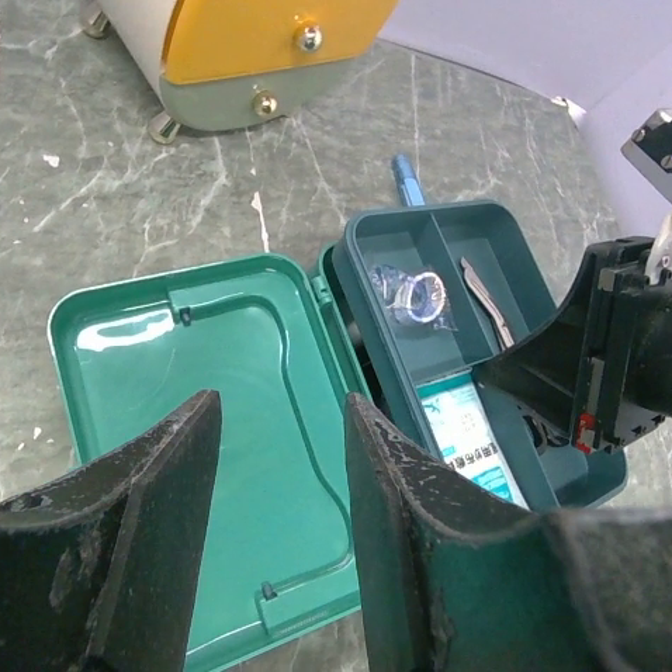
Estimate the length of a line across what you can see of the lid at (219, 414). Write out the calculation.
Physical size ~ 21.7 cm
Endpoints: (186, 270), (273, 646)
Apparent size = sqrt((273 - 186)**2 + (646 - 270)**2) = 386 px
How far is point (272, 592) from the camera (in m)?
0.303
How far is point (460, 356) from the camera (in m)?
0.364
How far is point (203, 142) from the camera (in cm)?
51.9
